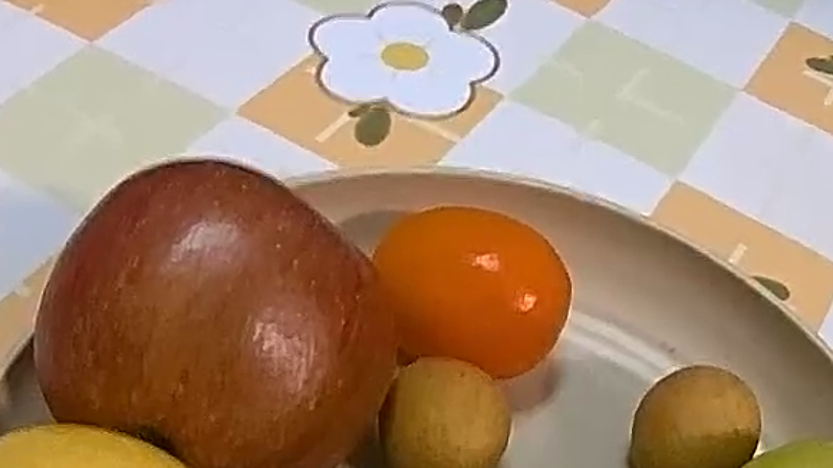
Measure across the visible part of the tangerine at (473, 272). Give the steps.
Physical size ≈ 3.3 cm
Edge pixels: (453, 357), (489, 209)
Size in the image = √((489 - 453)² + (357 - 209)²) = 152 px
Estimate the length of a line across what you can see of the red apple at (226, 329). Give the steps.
Physical size ≈ 6.3 cm
Edge pixels: (65, 250), (380, 404)
Size in the image = √((380 - 65)² + (404 - 250)²) = 351 px
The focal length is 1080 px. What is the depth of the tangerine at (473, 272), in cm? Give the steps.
Distance = focal length × physical size / size in the image = 1080 × 3.3 / 152 = 23.4 cm
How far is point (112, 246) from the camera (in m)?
0.178
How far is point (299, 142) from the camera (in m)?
0.286
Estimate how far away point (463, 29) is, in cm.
32.8
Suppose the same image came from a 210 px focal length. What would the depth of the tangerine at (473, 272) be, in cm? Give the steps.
Distance = focal length × physical size / size in the image = 210 × 3.3 / 152 = 4.6 cm
